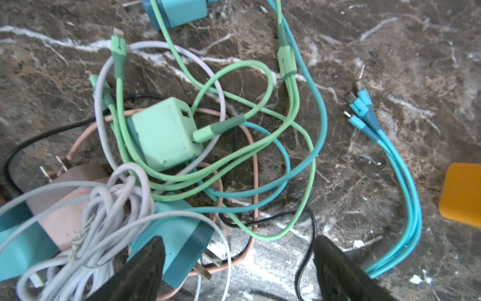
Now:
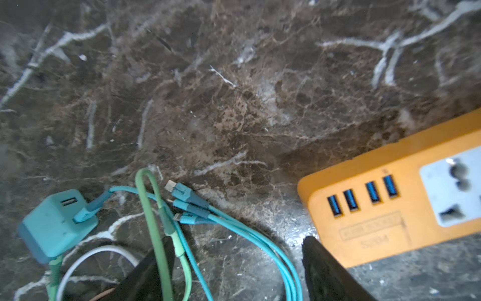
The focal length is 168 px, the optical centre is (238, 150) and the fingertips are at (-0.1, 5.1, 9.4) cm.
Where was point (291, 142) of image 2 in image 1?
[464, 133]
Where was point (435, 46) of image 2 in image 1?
out of view
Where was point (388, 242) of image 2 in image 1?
out of view
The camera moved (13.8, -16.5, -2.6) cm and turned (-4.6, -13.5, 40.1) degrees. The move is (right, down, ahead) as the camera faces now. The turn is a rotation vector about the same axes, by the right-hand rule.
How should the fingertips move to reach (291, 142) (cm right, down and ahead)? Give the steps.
Match in image 1: (464, 133)
Lens distortion: small
With the camera's turn undone = (464, 133) rotated by (4.6, 13.5, -40.1) degrees = (528, -129)
Shift in y = -129 - 142 = -271 px
Pixels from centre = -129 - 150 = -279 px
Depth = (focal length * move down - pixels from centre * move ahead) / shift = (168 * (-16.5) - (-279) * (-2.6)) / (-271) = (-2772 - 725.4) / (-271) = -3497.4 / (-271) = 12.9 cm
Right of the camera = (x - centre x) * depth / focal length = (291 - 238) * 12.9 / 168 = 4.1 cm
Down from the camera = (y - centre y) * depth / focal length = (142 - 150) * 12.9 / 168 = -0.6 cm
From the fingertips = (right, down, depth) - fingertips = (4.1, -0.6, 12.9) - (-0.1, 5.1, 9.4) = (4.2, -5.7, 3.5) cm
If I closed now, would that point be between the fingertips? no
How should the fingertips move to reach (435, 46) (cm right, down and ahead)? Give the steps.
Match in image 1: out of view, so can't triangulate
Depth ≈ 11.0 cm
Right of the camera ≈ 12.9 cm
Down from the camera ≈ -6.4 cm
From the fingertips = (right, down, depth) - fingertips = (12.9, -6.4, 11.0) - (-0.1, 5.1, 9.4) = (13.0, -11.5, 1.6) cm
If I closed now, would that point be between the fingertips? no
